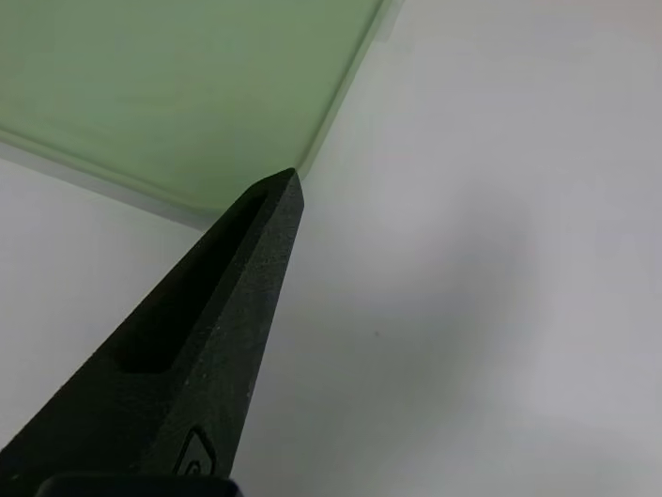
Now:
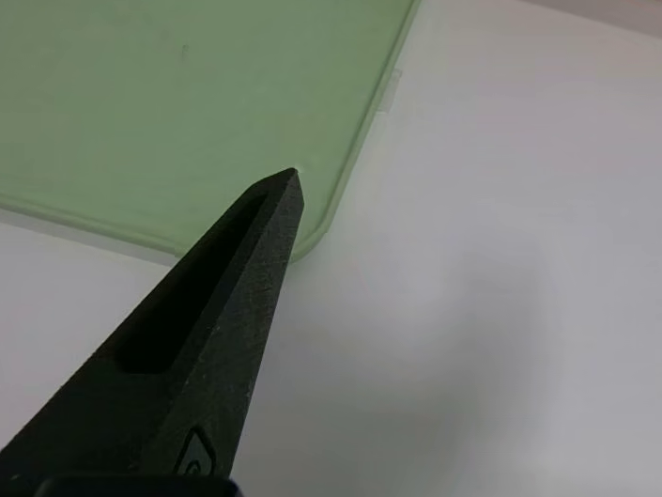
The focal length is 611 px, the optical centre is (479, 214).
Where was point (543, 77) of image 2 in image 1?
[562, 21]
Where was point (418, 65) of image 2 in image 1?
out of view
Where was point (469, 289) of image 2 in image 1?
[459, 256]
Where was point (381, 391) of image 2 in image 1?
[354, 361]
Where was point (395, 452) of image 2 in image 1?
[364, 429]
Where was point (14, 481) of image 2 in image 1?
on the gripper
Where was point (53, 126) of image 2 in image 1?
out of view
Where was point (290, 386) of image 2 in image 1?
hidden
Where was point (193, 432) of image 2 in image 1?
on the gripper
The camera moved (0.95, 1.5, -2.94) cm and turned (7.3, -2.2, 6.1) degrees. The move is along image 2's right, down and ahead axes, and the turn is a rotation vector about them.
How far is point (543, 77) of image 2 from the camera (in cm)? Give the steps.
Same point in image 1: (562, 21)
Lens distortion: small
With the camera's turn undone = (562, 21) rotated by (-7.3, 2.2, -6.1) degrees = (567, 94)
Shift in x = 567 - 543 = 24 px
Pixels from centre = 567 - 479 = 88 px
Depth = (focal length × move right - pixels from centre × move ahead) / shift = (611 × 0.95 - 88 × (-2.94)) / 24 = (580.45 - (-258.72)) / 24 = 839.17 / 24 = 35.0 cm
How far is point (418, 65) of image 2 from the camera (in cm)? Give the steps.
Same point in image 1: out of view, so can't triangulate
Estimated depth ≈ 34.1 cm
